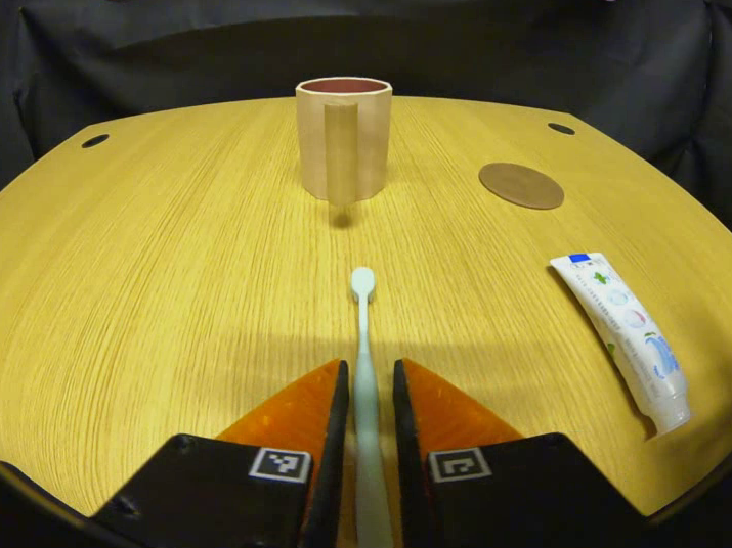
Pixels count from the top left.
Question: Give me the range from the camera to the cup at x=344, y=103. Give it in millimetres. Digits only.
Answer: 204

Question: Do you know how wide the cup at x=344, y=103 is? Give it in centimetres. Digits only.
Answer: 6.8

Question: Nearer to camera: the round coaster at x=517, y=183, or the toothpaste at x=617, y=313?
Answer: toothpaste

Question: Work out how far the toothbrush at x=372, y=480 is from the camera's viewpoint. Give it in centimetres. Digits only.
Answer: 9.2

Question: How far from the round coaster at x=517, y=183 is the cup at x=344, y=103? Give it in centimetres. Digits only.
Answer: 19.9

